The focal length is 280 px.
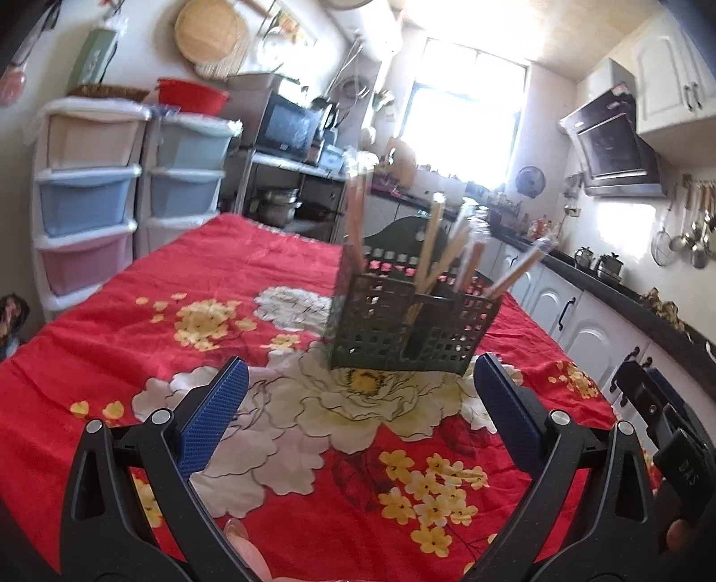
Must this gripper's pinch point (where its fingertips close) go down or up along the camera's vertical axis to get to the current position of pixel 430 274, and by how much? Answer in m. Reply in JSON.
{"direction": "up", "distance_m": 0.048}

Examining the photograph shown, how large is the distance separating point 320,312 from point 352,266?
0.135 metres

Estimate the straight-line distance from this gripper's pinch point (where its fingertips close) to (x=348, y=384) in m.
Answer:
0.129

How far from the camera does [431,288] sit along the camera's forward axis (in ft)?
0.988

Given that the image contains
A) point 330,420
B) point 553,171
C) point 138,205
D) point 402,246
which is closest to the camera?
point 330,420

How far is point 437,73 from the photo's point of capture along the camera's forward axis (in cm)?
212.5

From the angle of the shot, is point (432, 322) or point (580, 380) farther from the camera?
point (580, 380)

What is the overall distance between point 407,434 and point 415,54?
3.147m

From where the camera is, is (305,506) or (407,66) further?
(407,66)

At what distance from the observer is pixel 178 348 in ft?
0.723

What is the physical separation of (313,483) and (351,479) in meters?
0.027

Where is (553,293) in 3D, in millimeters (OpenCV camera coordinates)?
(789, 32, 906)

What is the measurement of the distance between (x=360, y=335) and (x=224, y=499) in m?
0.191

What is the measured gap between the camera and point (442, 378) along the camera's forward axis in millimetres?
288

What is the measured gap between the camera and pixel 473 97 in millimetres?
2102

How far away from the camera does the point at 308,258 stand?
1.826ft

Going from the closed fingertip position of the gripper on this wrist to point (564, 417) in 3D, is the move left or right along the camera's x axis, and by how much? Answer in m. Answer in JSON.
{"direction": "right", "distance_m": 0.063}

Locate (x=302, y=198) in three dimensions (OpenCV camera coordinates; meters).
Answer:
(-0.436, -0.693, 2.112)

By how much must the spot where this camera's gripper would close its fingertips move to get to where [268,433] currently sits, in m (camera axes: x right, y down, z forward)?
(-0.064, 0.072, 0.043)

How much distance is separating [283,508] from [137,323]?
0.231 m

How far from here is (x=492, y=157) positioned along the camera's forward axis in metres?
2.200

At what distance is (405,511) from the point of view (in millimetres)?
134

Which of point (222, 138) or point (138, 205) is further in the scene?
point (222, 138)

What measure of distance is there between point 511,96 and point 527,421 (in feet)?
10.208

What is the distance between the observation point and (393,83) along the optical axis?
7.138 feet

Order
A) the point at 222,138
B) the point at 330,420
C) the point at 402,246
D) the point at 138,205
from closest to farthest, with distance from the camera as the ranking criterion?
the point at 330,420, the point at 402,246, the point at 138,205, the point at 222,138

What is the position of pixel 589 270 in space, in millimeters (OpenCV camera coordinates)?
(1273, -82, 1114)
